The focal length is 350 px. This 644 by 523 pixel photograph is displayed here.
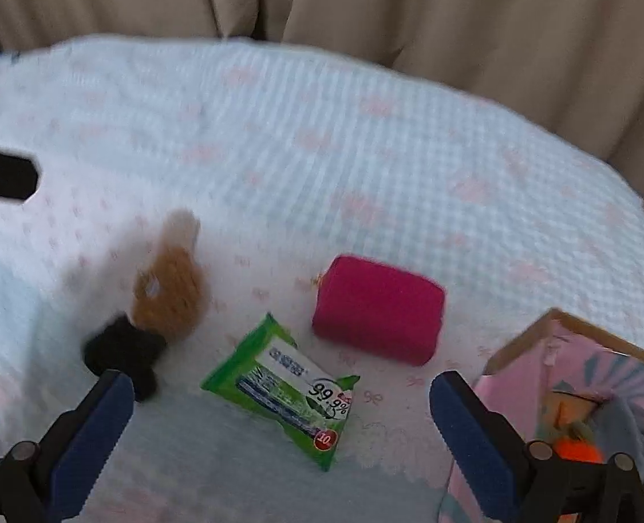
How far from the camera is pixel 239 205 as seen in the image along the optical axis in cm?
31.9

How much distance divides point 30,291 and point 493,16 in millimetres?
737

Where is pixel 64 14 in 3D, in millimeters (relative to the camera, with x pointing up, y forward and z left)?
(662, 560, 640)

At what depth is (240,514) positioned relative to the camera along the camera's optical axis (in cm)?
18.7

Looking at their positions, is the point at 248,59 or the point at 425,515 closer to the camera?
the point at 425,515

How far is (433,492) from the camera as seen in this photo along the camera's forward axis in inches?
8.12

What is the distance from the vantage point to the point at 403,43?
1.838 ft

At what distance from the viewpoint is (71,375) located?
0.709 feet

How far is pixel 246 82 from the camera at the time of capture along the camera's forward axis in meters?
0.419

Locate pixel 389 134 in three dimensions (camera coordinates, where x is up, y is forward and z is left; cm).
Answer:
(14.6, 38.6, -8.1)

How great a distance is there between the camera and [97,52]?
0.483m

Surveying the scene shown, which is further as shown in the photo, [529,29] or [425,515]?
[529,29]

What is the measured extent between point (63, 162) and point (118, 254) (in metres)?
0.180

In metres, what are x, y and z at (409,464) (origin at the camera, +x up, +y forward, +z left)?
(-0.143, 0.216, -0.067)

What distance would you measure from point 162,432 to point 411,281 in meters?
0.209

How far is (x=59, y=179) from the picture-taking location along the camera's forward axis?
1.034 ft

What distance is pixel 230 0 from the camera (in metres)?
0.494

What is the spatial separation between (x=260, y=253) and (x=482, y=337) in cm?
20.3

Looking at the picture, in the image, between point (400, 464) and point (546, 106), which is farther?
point (546, 106)

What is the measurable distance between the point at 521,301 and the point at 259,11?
2.147ft

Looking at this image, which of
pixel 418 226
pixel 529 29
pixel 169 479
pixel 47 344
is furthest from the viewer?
pixel 529 29

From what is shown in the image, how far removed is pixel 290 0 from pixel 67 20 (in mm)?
628

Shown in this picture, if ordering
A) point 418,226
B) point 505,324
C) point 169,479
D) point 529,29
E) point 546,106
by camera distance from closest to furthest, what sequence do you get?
point 169,479
point 505,324
point 418,226
point 529,29
point 546,106
